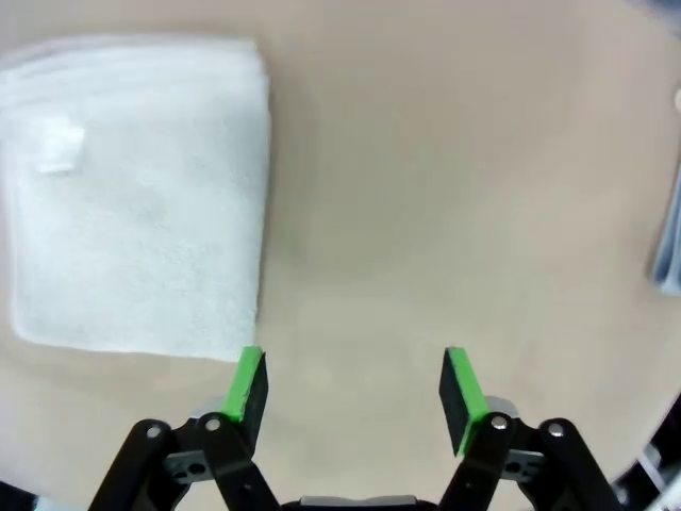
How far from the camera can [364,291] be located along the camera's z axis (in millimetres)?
257

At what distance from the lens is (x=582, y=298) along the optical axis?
11.01 inches

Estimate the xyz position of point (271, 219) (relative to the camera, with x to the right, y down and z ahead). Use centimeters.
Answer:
(-4.3, -2.6, 23.3)

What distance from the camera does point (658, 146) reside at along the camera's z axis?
0.23 metres

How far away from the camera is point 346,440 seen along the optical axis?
31.1cm

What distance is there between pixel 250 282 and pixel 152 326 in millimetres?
75

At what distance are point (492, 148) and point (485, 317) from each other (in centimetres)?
12.5

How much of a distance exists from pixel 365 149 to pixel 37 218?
222mm

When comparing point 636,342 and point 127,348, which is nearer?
point 127,348

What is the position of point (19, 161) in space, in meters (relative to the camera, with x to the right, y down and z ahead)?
(-0.209, -0.066, 0.181)

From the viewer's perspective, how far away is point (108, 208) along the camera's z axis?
7.92 inches

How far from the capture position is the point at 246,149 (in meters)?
0.20

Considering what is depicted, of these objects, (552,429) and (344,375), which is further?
(344,375)

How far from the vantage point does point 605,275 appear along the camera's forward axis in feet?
0.90

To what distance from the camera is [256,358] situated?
0.13m

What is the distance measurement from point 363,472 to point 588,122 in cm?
35.4

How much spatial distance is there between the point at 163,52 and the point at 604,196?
320 millimetres

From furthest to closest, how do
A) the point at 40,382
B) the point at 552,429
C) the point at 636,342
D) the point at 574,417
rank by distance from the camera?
the point at 574,417 > the point at 636,342 > the point at 40,382 > the point at 552,429

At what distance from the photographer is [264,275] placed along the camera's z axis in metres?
0.25

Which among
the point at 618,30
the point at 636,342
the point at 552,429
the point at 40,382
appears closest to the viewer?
the point at 552,429

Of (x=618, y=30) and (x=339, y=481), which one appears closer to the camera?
(x=618, y=30)

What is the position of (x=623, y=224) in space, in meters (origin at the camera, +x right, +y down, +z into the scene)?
(0.231, -0.032, 0.257)

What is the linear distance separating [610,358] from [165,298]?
39.6 cm
